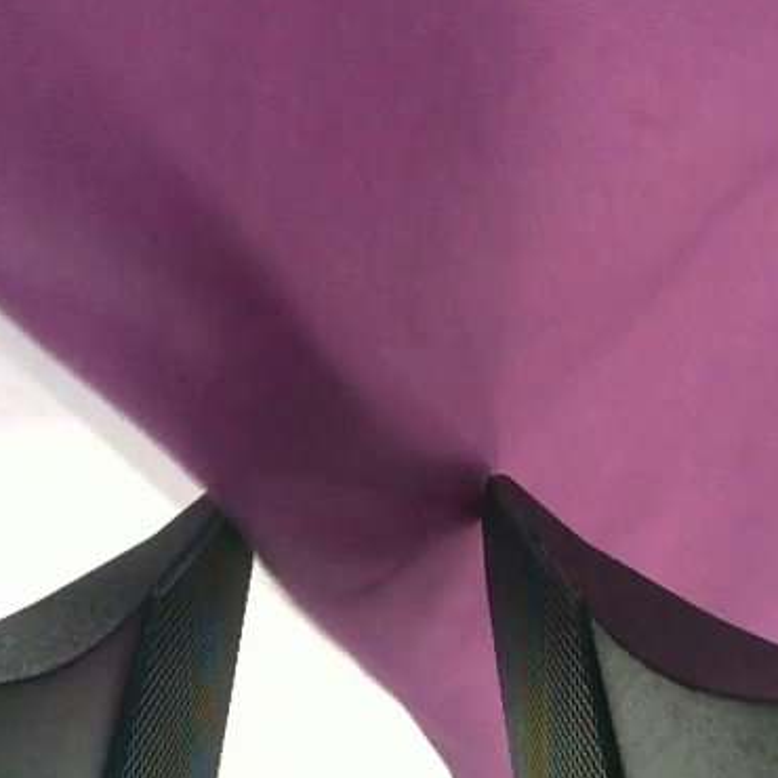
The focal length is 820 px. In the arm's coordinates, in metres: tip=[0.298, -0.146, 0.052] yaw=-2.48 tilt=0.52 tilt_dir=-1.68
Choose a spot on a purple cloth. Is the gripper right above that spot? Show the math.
Purple cloth: at (615, 192)
Going straight down, the gripper lands at: (362, 493)
Offset right in the picture ≈ 0.043 m
Offset up in the picture ≈ 0.052 m
Picture right, in the arm's axes = (cos(yaw), sin(yaw)) = (cos(-2.48), sin(-2.48)) = (-0.789, -0.614)
Picture up, in the arm's axes = (-sin(yaw), cos(yaw)) = (0.614, -0.789)
Move = offset right · picture right + offset up · picture up = 0.043 · (-0.789, -0.614) + 0.052 · (0.614, -0.789) = (-0.002, -0.067) m
Target = tip + move = (0.298, -0.146) + (-0.002, -0.067) = (0.296, -0.213) m
Length of the move = √((-0.002)² + (-0.067)²) = 0.067 m
Lined up (within 0.02 m)? 0.067 ≥ 0.02, so no
